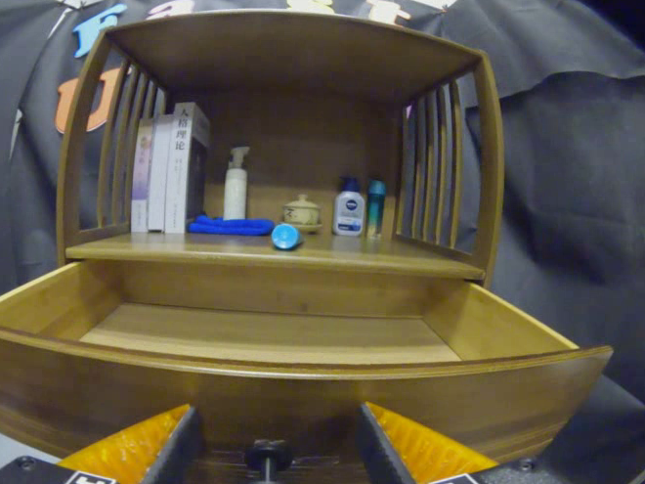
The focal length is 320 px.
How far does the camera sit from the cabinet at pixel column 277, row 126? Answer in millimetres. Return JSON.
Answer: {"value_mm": 648}
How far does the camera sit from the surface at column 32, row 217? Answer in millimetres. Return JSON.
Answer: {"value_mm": 762}
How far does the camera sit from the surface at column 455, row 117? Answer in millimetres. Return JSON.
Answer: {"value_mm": 442}
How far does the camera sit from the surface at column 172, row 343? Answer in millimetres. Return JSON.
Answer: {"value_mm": 312}
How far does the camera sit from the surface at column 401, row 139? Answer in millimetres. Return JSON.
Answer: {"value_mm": 672}
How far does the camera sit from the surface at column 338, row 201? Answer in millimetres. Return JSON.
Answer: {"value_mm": 655}
